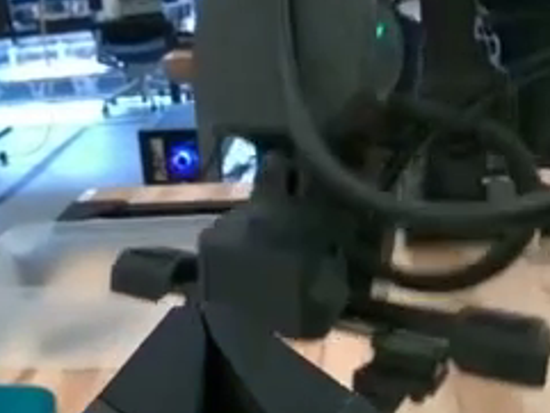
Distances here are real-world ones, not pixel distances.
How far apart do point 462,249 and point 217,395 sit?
0.60m

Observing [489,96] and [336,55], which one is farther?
[489,96]

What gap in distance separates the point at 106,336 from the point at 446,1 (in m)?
0.36

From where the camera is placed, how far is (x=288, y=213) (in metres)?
0.27

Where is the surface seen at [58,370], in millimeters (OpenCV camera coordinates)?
(-150, 114, 493)

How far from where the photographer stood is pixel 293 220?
0.875ft

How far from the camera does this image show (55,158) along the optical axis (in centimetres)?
384.3

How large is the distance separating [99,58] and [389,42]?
377.3 centimetres

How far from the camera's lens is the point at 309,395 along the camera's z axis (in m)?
0.08

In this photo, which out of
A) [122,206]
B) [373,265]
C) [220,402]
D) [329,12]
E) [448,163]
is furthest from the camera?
[122,206]

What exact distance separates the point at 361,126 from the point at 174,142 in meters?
2.31

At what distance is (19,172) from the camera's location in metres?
3.68

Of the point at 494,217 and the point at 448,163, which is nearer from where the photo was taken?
the point at 494,217

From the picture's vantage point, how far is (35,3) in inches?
155.60

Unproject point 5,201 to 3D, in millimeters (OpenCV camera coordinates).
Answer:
(-1240, -21, 3252)

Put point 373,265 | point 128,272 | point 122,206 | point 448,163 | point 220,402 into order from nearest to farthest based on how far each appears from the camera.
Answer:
point 220,402, point 373,265, point 128,272, point 448,163, point 122,206

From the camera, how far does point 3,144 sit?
4.08 metres

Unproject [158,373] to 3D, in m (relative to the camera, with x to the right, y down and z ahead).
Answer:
(-0.013, 0.018, 0.079)

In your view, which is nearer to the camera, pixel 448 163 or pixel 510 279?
pixel 510 279

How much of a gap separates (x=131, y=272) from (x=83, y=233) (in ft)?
0.95

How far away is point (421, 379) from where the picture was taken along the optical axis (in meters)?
0.30

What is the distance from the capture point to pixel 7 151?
399.6 centimetres
